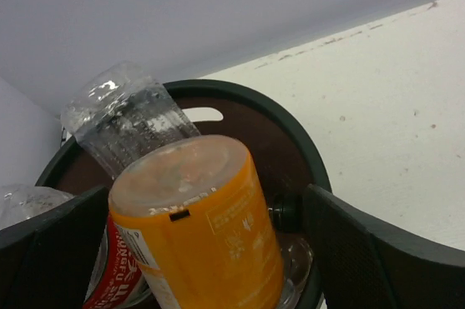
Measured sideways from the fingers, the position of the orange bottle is 0.3 cm to the left.
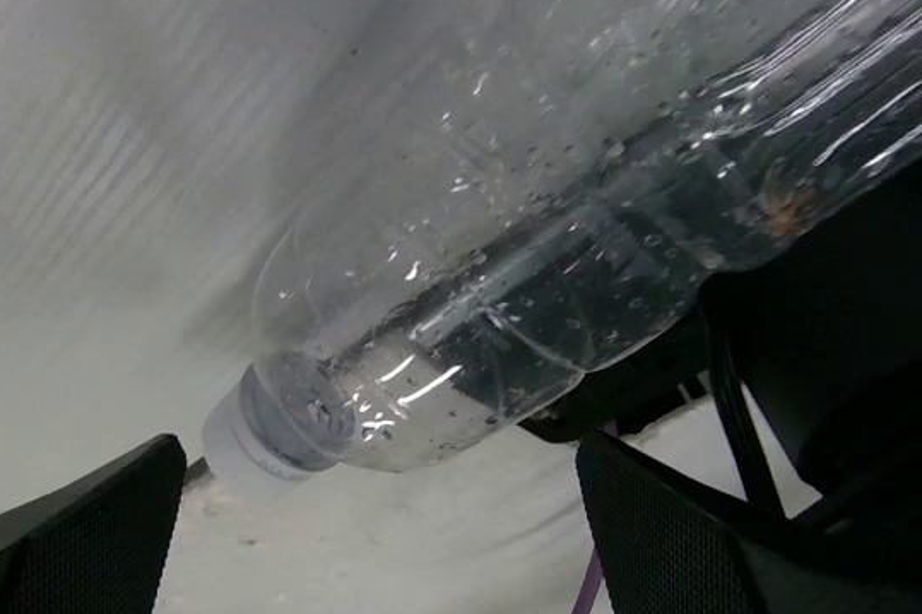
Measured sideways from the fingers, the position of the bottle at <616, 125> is 5.4 cm to the right.
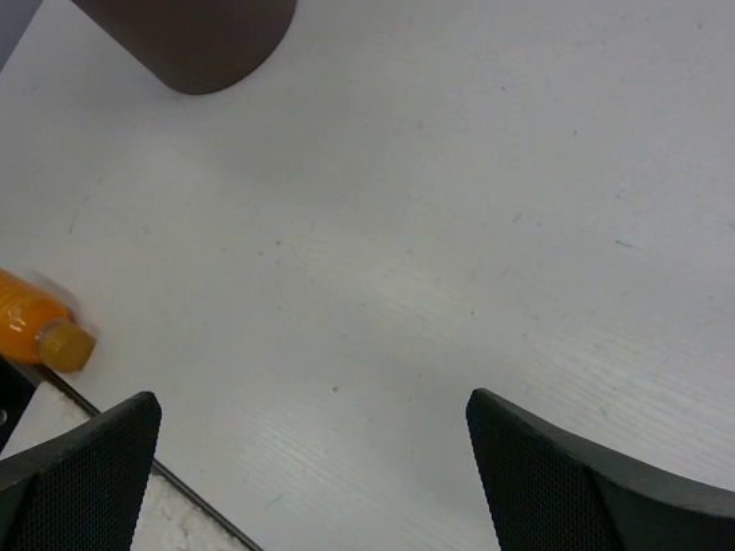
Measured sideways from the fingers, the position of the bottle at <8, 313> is 24.7 cm to the left.
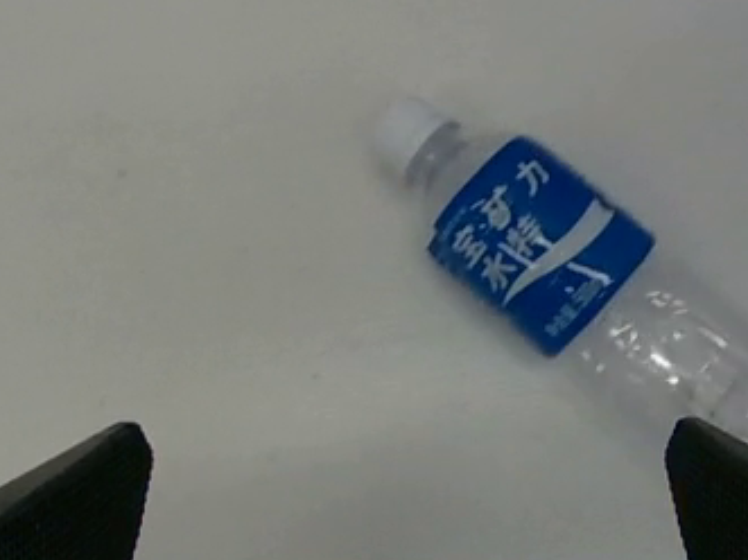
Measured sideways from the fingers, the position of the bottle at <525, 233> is 4.2 cm to the right.
